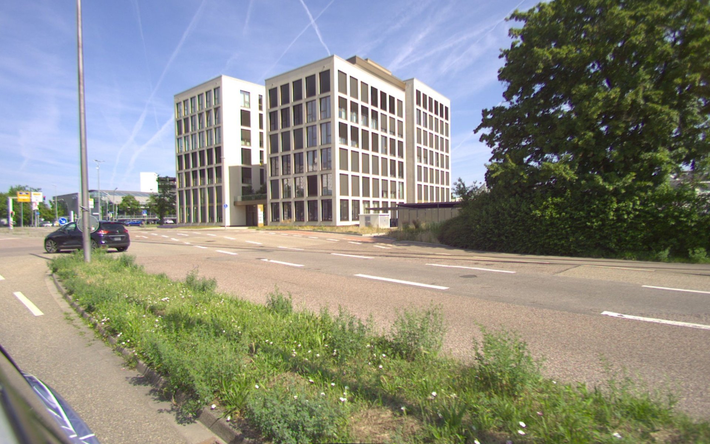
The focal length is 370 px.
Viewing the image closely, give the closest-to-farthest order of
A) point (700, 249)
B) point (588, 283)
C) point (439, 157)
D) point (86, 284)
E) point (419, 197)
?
point (86, 284) → point (588, 283) → point (700, 249) → point (419, 197) → point (439, 157)

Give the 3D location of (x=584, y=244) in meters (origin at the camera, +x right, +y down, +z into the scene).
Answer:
(9.66, 0.93, 15.15)

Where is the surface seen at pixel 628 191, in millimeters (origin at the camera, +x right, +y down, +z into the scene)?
(10779, -1104, 14243)

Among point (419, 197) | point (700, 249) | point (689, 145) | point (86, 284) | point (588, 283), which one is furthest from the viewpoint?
point (419, 197)

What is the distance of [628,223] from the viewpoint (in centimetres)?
1404

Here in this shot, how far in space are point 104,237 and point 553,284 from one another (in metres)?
19.1

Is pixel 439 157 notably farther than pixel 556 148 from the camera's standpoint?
Yes

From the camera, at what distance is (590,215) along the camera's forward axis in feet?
49.2

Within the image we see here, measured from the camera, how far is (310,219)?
54.0m

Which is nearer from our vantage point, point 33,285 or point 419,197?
point 33,285

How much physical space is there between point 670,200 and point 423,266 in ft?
32.1

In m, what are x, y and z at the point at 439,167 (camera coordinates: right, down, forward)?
(19.03, -11.08, 78.17)

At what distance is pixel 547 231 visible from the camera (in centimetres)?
1595

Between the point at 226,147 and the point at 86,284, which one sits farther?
the point at 226,147

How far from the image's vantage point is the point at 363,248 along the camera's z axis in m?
20.1

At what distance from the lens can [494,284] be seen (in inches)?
329

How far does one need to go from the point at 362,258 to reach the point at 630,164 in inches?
480

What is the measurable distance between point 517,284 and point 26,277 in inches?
502

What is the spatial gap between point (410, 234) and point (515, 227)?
900cm

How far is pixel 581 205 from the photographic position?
50.1ft

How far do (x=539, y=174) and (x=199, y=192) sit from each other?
219 ft

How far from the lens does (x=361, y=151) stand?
55.7m

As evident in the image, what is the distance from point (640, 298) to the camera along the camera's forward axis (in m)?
6.74
